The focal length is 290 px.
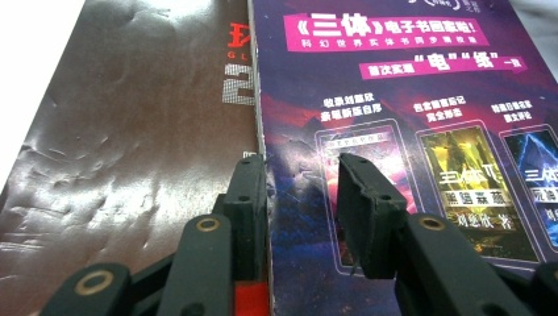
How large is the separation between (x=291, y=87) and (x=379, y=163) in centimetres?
4.9

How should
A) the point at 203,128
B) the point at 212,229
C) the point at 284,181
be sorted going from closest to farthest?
1. the point at 212,229
2. the point at 284,181
3. the point at 203,128

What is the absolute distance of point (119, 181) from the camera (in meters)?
0.103

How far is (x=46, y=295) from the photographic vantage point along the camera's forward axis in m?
0.085

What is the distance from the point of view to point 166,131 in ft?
0.376

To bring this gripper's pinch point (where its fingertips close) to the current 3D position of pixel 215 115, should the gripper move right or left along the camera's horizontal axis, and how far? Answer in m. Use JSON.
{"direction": "left", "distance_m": 0.037}

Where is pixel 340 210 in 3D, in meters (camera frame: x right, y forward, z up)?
(0.020, 0.094, -0.017)

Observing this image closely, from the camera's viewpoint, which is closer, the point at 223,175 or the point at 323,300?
the point at 323,300

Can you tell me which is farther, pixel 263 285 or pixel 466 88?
pixel 466 88

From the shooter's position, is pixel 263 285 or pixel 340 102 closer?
pixel 263 285

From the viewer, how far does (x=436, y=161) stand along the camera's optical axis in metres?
0.110

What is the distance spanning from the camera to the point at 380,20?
165mm

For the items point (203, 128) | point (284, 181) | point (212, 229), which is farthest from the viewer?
point (203, 128)

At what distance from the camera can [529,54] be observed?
17.2 cm

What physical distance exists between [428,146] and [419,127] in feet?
0.039

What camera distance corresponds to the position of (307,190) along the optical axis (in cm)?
9.7

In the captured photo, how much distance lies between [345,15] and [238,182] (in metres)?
0.128

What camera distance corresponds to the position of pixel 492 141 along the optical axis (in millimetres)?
123

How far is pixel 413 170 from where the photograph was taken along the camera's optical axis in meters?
0.106

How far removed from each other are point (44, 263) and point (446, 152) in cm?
14.7

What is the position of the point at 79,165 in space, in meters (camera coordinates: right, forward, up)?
(-0.072, 0.102, -0.003)

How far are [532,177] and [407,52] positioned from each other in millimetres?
84

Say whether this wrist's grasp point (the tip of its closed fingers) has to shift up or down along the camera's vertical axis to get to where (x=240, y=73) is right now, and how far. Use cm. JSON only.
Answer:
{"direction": "up", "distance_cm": 4.7}

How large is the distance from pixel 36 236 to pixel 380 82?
15.0 centimetres

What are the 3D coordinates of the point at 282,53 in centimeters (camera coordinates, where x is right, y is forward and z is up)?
(0.1, 13.4, 4.9)

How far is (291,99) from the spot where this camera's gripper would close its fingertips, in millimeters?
33

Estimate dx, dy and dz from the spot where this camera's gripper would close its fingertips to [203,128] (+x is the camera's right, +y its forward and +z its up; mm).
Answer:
(-41, 5, 20)
